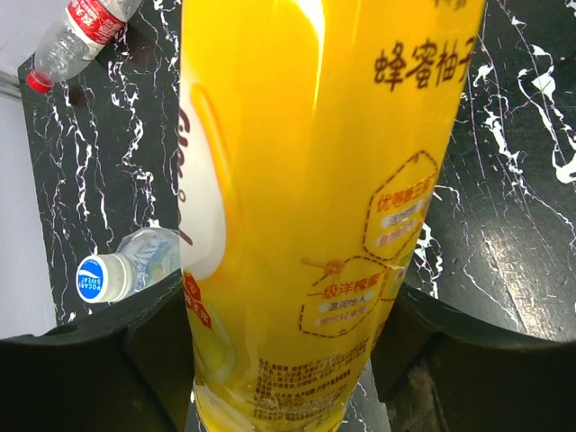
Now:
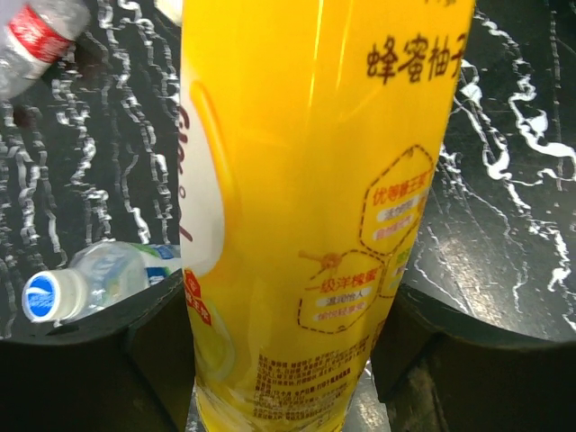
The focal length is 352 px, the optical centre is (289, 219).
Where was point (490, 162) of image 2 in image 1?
[559, 163]
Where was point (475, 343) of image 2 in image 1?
on the gripper
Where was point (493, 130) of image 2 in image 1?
[566, 128]
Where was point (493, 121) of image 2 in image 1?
[566, 118]
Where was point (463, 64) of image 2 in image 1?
[535, 53]
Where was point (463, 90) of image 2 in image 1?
[534, 81]
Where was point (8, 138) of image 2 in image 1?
[67, 117]
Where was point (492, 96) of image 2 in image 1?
[569, 89]
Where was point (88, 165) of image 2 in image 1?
[136, 146]
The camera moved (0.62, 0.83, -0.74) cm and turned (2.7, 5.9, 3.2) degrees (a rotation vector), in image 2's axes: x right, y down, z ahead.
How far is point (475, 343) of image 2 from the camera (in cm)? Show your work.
Match in image 1: it moves with the camera, so can't triangulate
Depth ≈ 6.2 cm
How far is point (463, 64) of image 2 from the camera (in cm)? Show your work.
Match in image 1: (535, 53)
Lens distortion: small
Without the rotation = (535, 53) rotated by (-2.7, -5.9, -3.2) degrees = (472, 71)
Parallax in x = 472 − 463 = 9 px, too small to triangulate
Depth ≈ 32.8 cm
